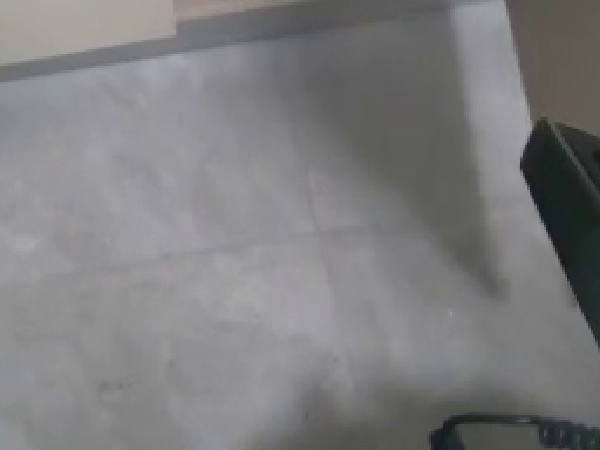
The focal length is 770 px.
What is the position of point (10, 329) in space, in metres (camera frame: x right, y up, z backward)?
(-0.297, -0.107, -0.773)

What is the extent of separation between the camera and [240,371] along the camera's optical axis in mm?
787

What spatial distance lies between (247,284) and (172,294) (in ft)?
0.26

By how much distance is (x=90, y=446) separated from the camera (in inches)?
29.47

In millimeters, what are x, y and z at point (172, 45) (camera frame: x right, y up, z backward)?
(-149, 208, -883)

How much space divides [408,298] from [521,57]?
0.27 m

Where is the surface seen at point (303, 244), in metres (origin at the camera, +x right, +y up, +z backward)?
(0.000, -0.020, -0.833)

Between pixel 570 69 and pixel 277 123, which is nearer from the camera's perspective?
pixel 570 69

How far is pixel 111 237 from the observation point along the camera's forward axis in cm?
81.7

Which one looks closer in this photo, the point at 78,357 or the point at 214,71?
the point at 78,357

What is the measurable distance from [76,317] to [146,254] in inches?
3.86

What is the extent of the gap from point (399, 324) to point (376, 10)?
0.36 metres

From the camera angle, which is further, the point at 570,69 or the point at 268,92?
the point at 268,92

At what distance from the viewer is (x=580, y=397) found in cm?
82.5

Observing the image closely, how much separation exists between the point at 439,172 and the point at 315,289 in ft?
0.62

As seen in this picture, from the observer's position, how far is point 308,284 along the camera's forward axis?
0.82 meters

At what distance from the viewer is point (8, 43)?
72.4 cm

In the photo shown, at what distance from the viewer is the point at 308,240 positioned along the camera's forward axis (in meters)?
0.84

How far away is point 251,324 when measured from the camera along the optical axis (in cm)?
80.2

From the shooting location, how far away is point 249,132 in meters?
0.87

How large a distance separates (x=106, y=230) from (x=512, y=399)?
444mm
